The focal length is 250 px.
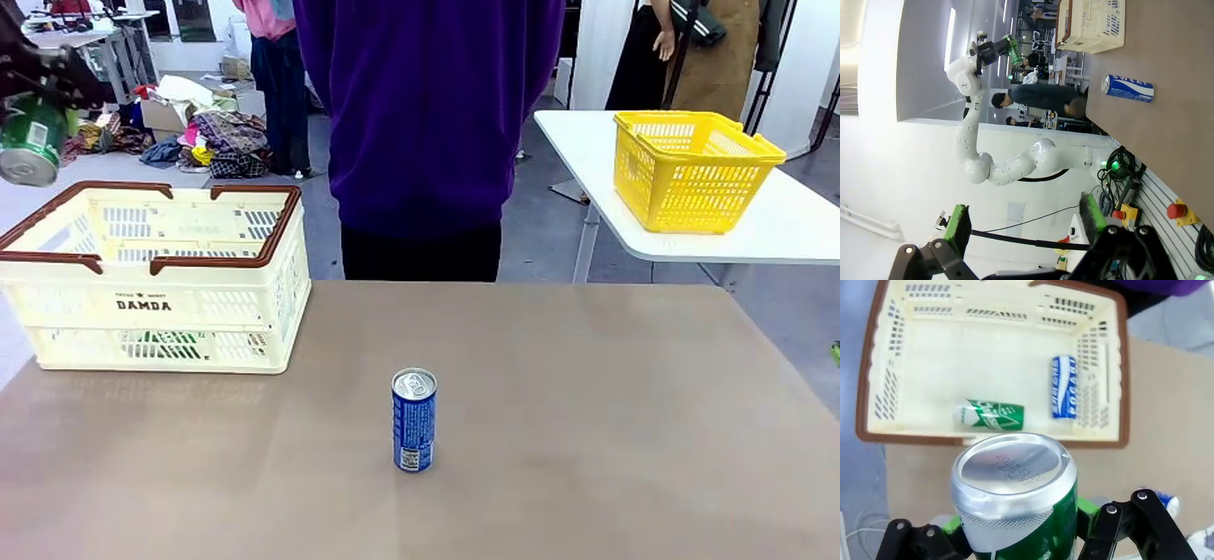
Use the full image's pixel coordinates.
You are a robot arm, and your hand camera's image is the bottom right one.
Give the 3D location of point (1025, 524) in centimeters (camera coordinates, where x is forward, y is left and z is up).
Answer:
(9.3, 0.1, -4.1)

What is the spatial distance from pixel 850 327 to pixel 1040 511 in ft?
5.46

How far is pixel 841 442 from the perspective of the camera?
1.21 meters

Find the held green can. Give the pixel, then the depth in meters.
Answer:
(1014, 494), 0.094 meters

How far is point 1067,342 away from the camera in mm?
550

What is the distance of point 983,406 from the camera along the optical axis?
1.512ft

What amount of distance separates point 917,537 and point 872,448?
144.0cm

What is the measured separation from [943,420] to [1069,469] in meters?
0.43

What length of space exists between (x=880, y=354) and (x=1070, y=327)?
38.4 cm

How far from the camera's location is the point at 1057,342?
0.55 meters

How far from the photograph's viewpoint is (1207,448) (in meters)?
0.66

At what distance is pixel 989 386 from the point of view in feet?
1.68

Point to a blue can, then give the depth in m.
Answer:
(1064, 386), 0.495 m

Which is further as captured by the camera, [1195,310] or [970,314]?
[1195,310]

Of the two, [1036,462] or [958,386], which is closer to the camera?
[1036,462]

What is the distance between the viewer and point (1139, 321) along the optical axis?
5.309 feet

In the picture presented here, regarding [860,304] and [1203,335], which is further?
[1203,335]

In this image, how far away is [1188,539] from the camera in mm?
783

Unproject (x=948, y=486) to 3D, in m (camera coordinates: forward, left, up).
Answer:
(0.491, 0.163, -0.139)
